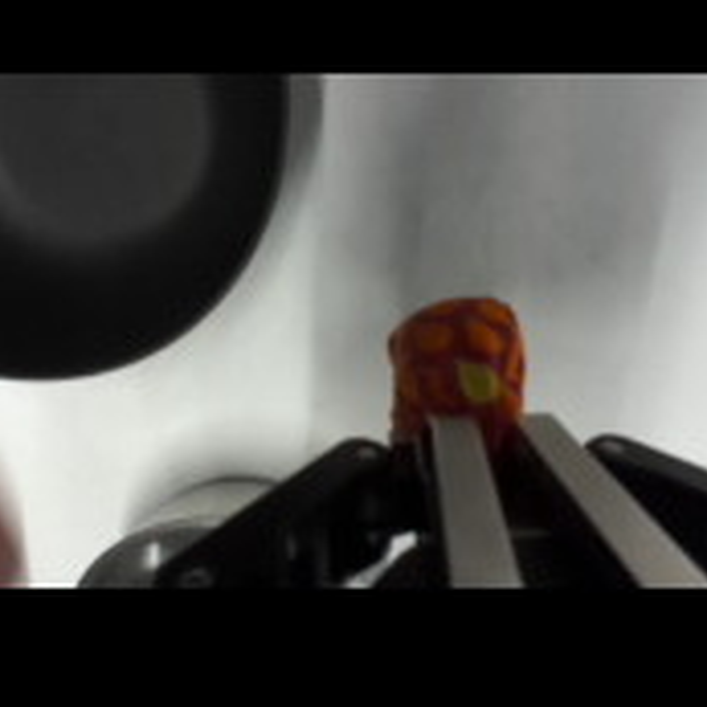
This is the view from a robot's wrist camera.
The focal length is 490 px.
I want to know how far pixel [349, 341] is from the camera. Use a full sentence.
Pixel [349, 341] is at a depth of 21.0 centimetres.
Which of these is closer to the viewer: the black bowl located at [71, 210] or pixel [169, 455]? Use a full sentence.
In the comparison between the black bowl located at [71, 210] and pixel [169, 455], the closer to the camera is the black bowl located at [71, 210].
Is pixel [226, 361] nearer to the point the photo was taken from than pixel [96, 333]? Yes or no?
No.
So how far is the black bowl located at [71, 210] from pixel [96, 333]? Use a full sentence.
Between the black bowl located at [71, 210] and pixel [96, 333], the distance is 6.0 centimetres.
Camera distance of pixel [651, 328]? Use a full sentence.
Pixel [651, 328] lies at roughly 20.2 centimetres from the camera.
